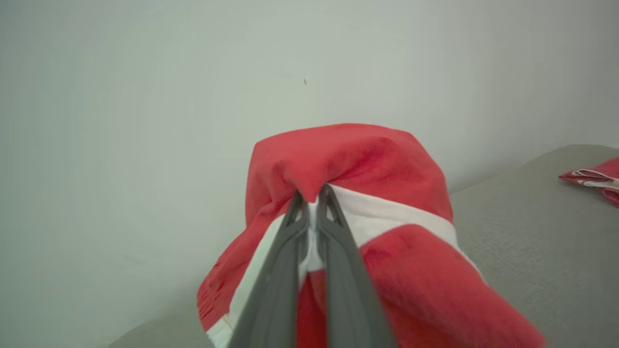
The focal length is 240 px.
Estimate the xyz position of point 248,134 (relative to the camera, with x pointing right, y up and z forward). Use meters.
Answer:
(-0.098, 0.054, 0.393)

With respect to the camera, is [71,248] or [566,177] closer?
[71,248]

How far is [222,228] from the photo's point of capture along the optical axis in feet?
1.444

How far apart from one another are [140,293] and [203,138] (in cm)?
33.5

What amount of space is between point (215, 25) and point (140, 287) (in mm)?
483

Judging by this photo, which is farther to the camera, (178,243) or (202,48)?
(178,243)

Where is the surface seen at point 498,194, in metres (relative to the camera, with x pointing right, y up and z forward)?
(0.358, -0.052, 0.432)

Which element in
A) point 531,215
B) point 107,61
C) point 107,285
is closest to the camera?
point 107,61

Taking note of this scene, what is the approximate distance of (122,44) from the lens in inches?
12.09

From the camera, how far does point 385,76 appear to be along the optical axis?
16.52 inches

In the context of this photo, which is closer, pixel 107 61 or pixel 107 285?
pixel 107 61

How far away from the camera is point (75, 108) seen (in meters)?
0.316

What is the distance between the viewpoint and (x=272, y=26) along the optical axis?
34.8 cm

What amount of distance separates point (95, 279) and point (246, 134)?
383mm

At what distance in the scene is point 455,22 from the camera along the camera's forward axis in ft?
1.372

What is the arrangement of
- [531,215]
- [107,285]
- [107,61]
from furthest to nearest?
[107,285] → [531,215] → [107,61]

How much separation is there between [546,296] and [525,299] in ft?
0.080

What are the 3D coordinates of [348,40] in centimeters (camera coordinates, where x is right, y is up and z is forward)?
(6.7, 20.5, 38.2)

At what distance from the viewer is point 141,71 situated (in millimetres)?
323

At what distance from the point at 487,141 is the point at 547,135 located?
0.223 meters

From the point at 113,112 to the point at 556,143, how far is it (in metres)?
1.011

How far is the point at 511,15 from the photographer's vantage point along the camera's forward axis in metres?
0.441

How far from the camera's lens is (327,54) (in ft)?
1.250
